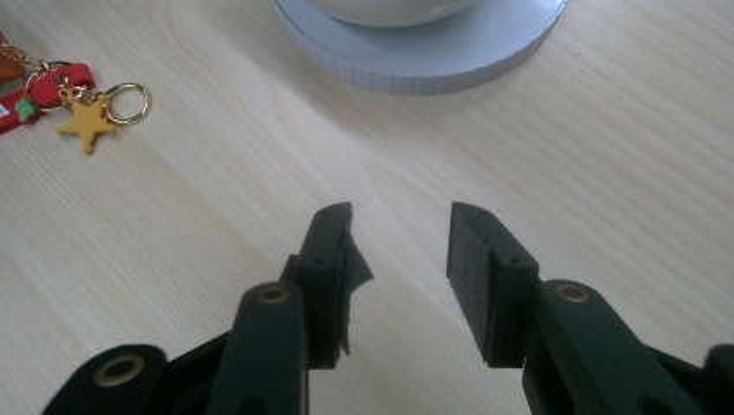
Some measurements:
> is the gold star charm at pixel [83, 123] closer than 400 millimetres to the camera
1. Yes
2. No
1
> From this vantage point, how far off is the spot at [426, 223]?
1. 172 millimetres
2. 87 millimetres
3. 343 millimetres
1
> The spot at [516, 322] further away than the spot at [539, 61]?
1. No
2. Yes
1
